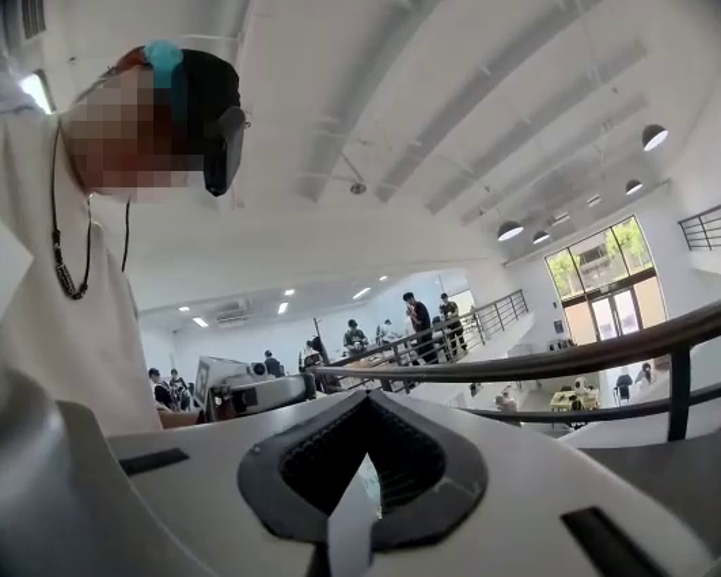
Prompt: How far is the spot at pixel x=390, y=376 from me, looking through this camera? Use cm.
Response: Roughly 118.7 centimeters.

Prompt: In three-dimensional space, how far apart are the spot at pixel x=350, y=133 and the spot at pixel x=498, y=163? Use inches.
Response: 109.8 inches

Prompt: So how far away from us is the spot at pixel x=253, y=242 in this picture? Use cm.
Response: Somewhere near 267.7 centimeters.

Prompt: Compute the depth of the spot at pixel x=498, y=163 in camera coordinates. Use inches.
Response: Depth: 117.8 inches.

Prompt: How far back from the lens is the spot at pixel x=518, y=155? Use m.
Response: I'd say 2.838 meters.

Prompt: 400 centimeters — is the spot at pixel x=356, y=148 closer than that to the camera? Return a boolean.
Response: true

